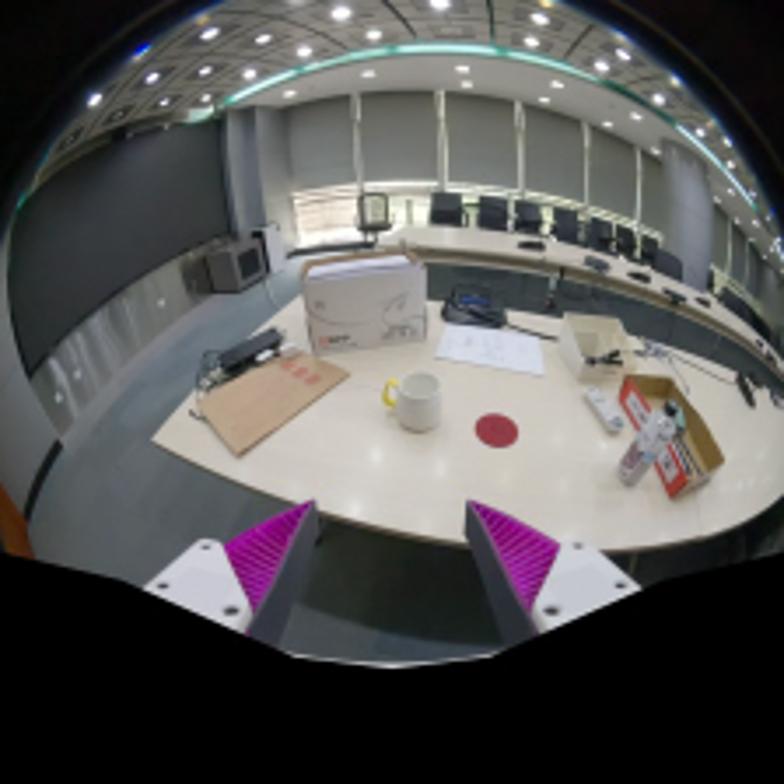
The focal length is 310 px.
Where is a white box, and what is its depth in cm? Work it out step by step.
Pixel: (369, 299)
Edge pixels: (304, 308), (426, 294)
Apparent size = √((426 - 304)² + (308 - 294)²) = 123 px
Real size ≈ 31.6 cm
Depth = focal length × real size / apparent size = 310 × 31.6 / 123 = 79.6 cm
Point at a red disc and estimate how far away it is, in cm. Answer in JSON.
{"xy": [495, 432], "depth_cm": 58.8}
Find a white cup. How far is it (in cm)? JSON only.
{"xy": [421, 386], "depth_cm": 62.3}
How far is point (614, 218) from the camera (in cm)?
392.1
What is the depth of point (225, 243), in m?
3.577
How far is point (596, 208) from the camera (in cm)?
391.1
